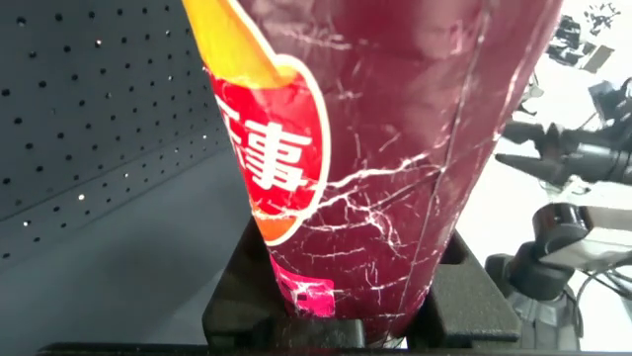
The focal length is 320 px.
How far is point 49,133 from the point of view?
0.915 feet

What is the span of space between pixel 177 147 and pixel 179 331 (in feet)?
0.757

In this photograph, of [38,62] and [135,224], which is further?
[135,224]

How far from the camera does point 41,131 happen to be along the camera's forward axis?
0.273m

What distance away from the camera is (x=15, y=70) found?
0.240m

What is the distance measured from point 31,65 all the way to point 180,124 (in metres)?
0.169

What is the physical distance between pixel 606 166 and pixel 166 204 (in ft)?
1.835

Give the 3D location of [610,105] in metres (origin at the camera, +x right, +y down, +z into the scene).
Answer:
(0.367, -0.098, 0.402)

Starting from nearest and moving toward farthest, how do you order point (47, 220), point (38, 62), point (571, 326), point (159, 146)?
point (38, 62)
point (47, 220)
point (159, 146)
point (571, 326)

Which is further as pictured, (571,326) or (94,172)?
(571,326)

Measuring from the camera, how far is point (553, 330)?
0.510 metres

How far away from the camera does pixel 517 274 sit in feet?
1.794

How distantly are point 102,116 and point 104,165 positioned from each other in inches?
2.21

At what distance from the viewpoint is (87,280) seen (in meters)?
0.310

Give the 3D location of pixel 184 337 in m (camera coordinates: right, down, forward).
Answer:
(-0.121, 0.139, 0.290)

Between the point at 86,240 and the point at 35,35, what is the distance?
20.2 cm

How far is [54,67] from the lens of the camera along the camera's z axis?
0.261m

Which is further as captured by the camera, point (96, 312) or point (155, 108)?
point (155, 108)

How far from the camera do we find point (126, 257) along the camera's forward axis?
33.8cm

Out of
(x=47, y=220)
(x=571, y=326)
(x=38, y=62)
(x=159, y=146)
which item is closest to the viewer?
(x=38, y=62)

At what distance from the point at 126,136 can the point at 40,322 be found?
0.617ft

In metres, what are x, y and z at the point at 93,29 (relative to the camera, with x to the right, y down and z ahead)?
(-0.192, -0.132, 0.273)

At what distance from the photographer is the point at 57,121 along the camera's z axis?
280 mm
